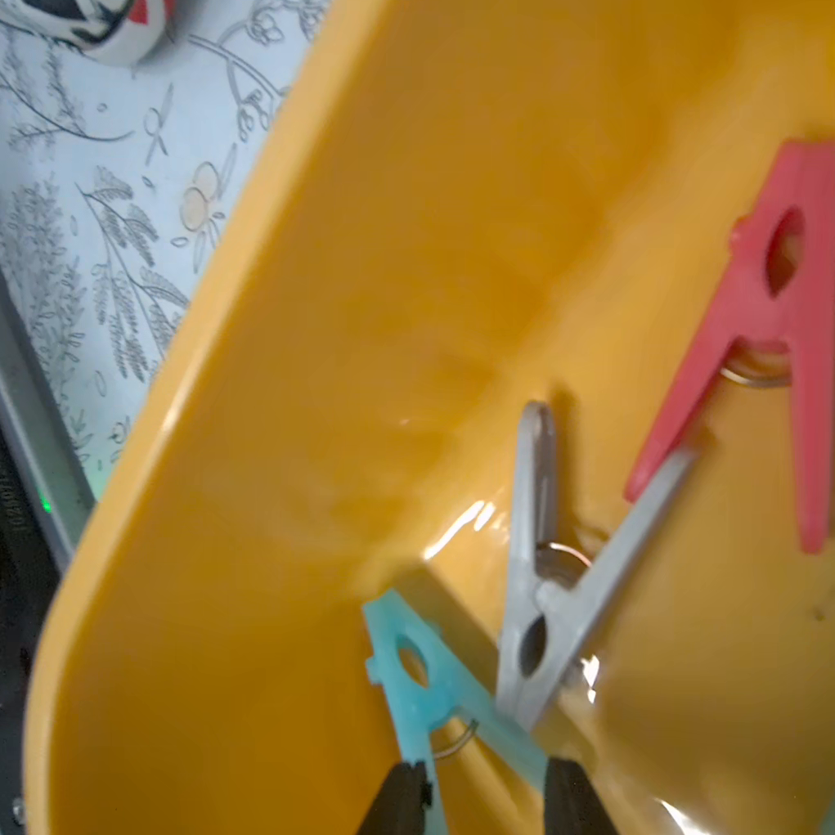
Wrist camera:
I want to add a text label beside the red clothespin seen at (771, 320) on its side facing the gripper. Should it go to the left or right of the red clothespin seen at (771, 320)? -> left
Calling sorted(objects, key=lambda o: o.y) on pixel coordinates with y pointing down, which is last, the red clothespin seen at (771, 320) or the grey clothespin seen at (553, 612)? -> the grey clothespin
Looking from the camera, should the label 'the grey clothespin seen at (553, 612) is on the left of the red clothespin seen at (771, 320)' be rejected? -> no
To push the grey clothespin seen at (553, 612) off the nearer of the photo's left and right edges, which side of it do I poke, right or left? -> left
